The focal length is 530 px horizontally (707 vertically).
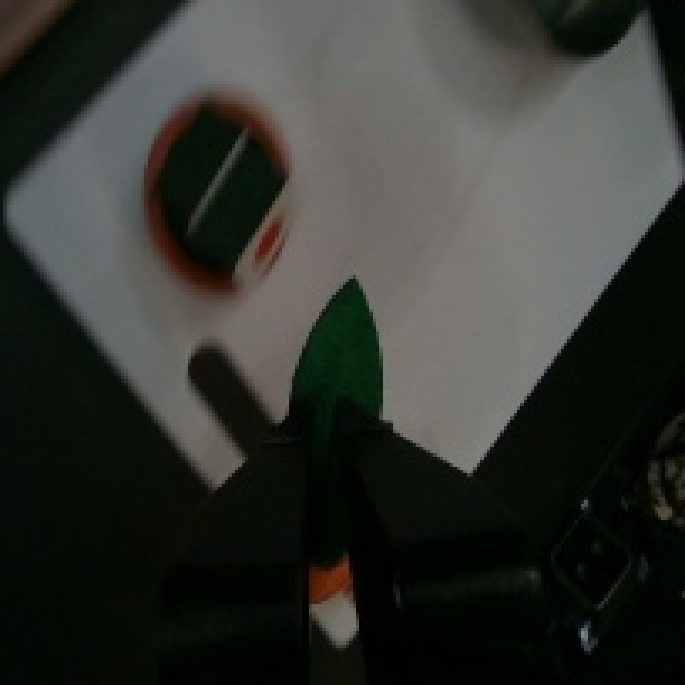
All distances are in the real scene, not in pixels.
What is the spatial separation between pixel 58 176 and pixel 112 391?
78 mm

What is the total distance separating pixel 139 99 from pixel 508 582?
8.39 inches

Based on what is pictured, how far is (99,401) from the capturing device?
244mm

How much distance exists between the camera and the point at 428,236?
0.968ft

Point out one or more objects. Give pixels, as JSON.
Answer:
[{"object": "leaf", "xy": [337, 357]}]

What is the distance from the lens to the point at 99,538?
0.847 ft

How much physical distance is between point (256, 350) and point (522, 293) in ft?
0.550

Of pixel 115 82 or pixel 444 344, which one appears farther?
pixel 444 344

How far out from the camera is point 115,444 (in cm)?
25.2

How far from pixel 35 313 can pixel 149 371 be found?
0.177 feet

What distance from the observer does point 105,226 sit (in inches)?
8.98

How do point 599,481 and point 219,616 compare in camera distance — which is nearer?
point 219,616

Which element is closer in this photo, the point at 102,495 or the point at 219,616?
the point at 219,616

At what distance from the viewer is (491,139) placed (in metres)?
0.296

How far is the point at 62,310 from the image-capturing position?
0.756 ft

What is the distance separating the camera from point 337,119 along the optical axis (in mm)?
260

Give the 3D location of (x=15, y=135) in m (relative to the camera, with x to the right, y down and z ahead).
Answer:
(-0.137, -0.065, 0.210)

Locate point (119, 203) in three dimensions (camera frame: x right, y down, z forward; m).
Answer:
(-0.099, -0.047, 0.228)
